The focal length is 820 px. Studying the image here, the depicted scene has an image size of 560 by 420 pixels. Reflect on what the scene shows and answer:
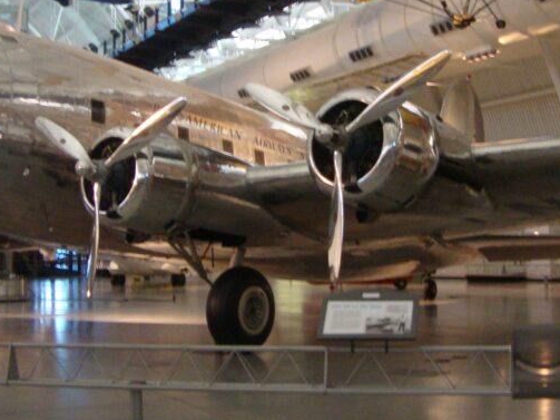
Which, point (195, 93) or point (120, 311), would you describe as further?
point (120, 311)

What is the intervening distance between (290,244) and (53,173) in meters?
3.58

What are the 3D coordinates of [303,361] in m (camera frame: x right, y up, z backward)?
(0.28, -1.83, -10.10)

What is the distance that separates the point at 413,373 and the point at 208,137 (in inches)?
170

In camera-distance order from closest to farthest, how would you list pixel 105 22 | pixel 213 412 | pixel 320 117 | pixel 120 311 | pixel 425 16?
pixel 213 412 < pixel 320 117 < pixel 120 311 < pixel 425 16 < pixel 105 22

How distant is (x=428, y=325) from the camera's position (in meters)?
15.1

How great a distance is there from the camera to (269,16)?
1279 inches

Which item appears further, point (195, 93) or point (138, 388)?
point (195, 93)

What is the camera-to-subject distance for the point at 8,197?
10.2m

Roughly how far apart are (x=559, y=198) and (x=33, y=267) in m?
38.7

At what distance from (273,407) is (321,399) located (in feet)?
1.91

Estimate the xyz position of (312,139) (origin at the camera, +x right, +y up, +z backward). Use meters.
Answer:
(0.35, 0.76, -8.81)

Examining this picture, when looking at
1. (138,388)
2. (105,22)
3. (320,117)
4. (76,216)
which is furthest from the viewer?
(105,22)

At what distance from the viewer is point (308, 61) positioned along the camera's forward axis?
98.4ft

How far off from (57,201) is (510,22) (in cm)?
1692

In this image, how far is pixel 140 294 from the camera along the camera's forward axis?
2877 cm

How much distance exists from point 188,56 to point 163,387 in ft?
109

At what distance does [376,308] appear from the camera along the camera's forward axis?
21.3 feet

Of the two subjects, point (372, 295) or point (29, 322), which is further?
point (29, 322)

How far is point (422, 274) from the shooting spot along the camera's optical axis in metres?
16.4

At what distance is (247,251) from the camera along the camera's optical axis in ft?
40.8

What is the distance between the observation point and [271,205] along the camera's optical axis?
10365 millimetres

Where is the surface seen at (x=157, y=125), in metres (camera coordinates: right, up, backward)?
(-1.36, 0.94, -8.96)
